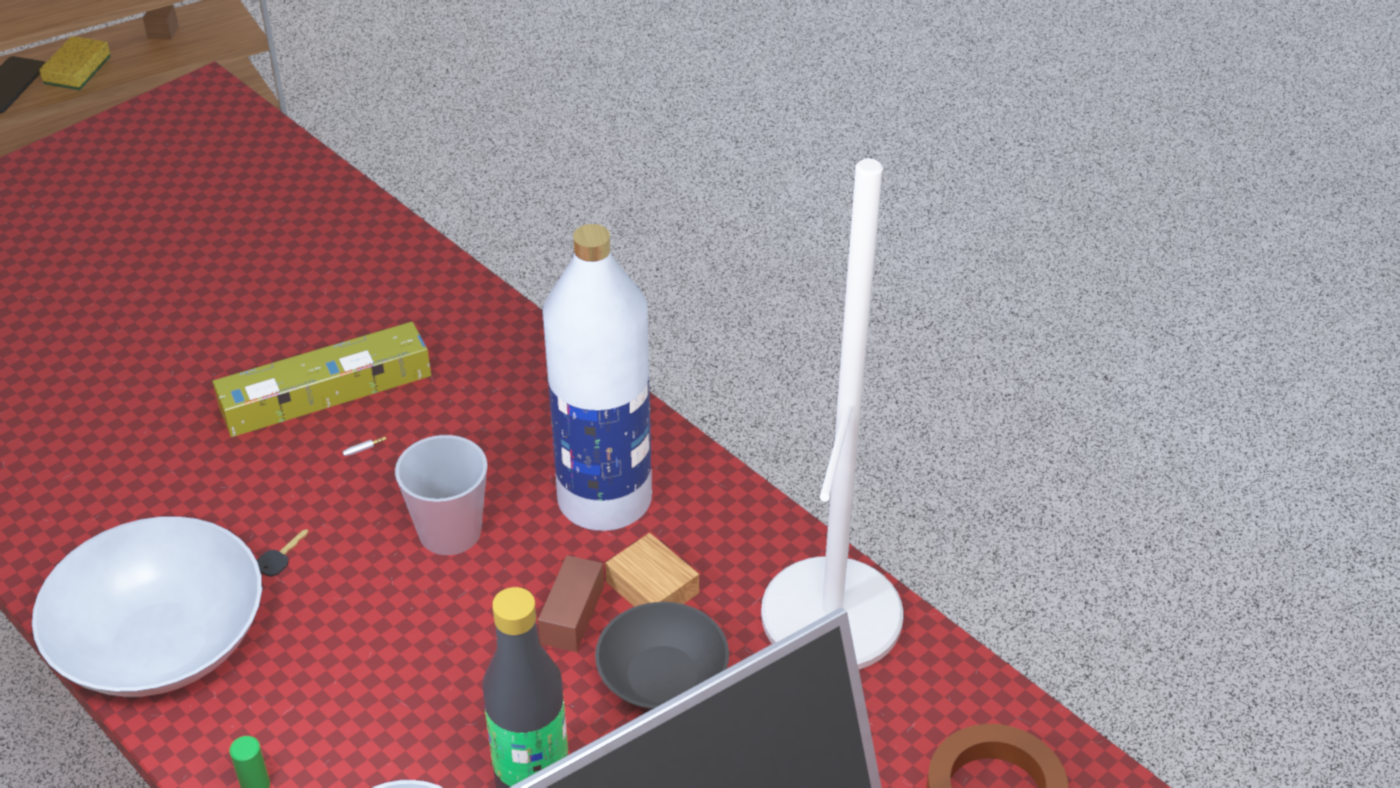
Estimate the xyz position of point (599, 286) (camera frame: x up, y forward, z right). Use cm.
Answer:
(8.8, 149.0, -8.2)

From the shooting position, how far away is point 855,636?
5.117 ft

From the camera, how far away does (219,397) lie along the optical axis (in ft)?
5.694

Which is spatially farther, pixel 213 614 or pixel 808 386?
pixel 808 386

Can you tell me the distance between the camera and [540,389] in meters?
1.797

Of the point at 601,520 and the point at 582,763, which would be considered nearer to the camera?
the point at 582,763

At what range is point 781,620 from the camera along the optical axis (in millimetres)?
1572

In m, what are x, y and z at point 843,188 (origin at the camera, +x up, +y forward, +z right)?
(0.355, 3.146, 0.248)

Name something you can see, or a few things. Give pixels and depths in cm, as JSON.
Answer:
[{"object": "block", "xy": [651, 574], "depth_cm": 159.3}, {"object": "plug", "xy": [362, 446], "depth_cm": 173.2}]

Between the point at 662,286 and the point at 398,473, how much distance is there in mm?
1398

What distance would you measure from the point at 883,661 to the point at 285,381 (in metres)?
0.636

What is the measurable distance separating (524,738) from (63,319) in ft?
2.614

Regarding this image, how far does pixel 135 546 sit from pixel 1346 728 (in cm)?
154.8

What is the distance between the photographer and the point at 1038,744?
1.468m

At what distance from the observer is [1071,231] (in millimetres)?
3063

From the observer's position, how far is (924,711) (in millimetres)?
1521

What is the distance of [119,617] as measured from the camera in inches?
62.36

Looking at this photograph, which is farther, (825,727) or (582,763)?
(825,727)
